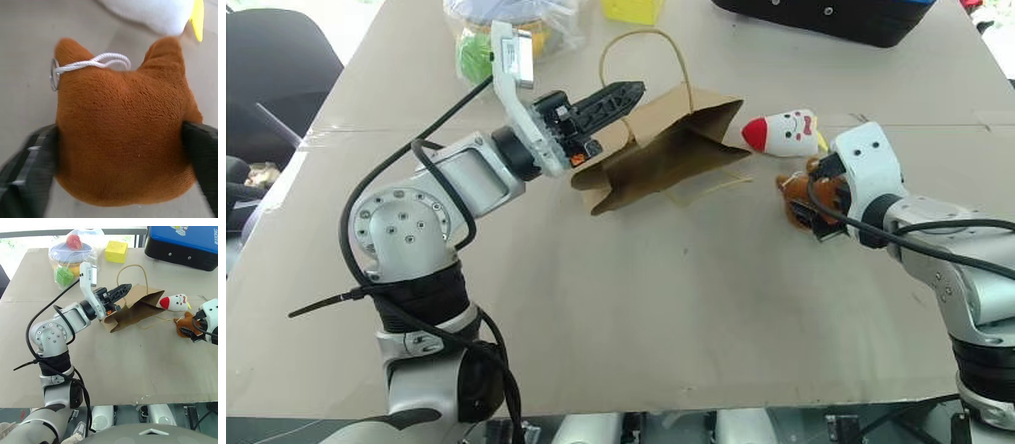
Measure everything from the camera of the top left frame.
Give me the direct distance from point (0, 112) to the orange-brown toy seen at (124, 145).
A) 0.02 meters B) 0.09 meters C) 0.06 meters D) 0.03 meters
B
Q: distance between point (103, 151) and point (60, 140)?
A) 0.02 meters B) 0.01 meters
A
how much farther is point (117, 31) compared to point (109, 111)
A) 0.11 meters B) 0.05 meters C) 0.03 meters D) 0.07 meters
D
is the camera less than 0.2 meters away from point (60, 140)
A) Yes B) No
A
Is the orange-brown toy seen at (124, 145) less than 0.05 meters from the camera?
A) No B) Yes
A
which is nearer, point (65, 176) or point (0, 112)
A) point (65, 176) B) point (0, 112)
A
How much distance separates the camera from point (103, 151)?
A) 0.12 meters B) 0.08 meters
B
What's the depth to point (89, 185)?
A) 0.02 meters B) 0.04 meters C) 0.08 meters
C
